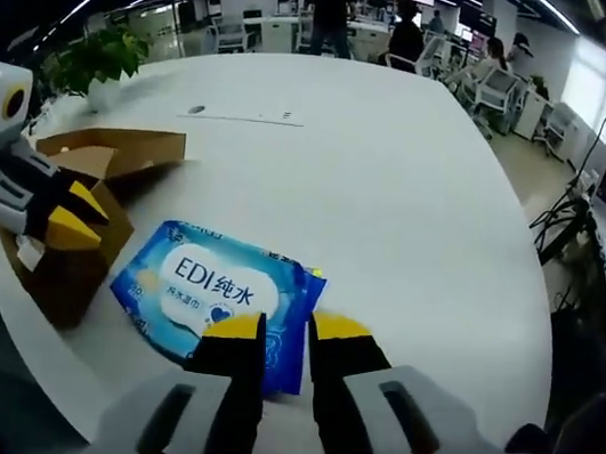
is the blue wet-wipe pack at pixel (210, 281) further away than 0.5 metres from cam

no

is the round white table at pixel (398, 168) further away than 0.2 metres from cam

yes

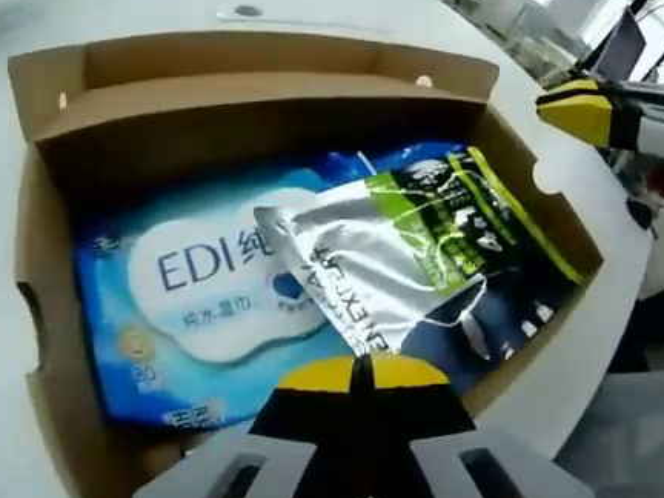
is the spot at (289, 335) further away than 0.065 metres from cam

yes

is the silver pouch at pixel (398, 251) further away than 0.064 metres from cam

yes

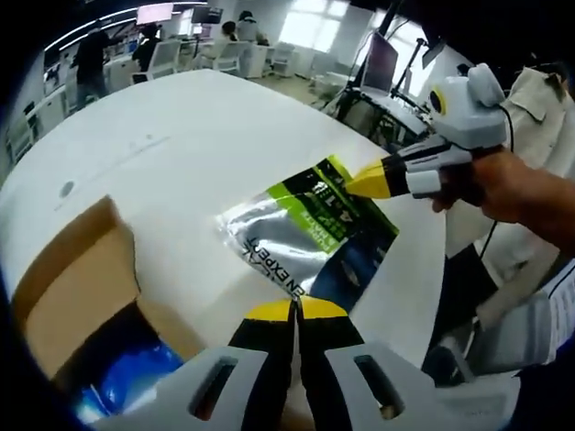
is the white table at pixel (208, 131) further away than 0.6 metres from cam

no

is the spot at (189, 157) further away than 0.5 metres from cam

no

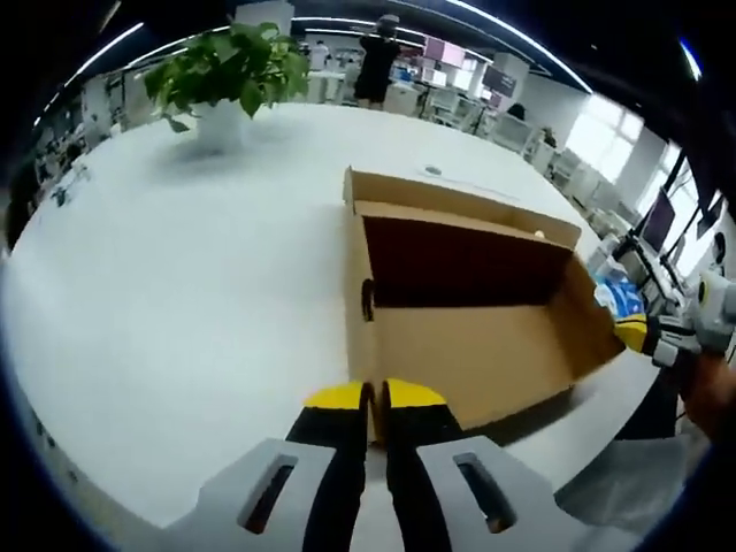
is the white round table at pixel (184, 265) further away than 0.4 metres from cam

no

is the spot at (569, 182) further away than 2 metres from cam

yes

